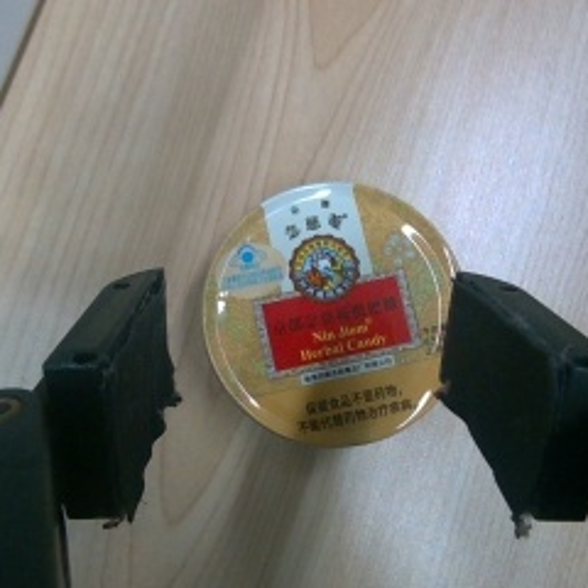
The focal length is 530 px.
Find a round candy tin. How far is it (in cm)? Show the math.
Location: (329, 275)
Opposite edges: (305, 443), (344, 183)
Size in pixels = sqrt((344 - 305)^2 + (443 - 183)^2) = 263 px
Real size: about 6.8 cm
Depth = focal length * real size / size in pixels = 530 * 6.8 / 263 = 13.7 cm
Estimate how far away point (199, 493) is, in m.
0.155
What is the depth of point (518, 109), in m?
0.164
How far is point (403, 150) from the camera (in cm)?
16.3
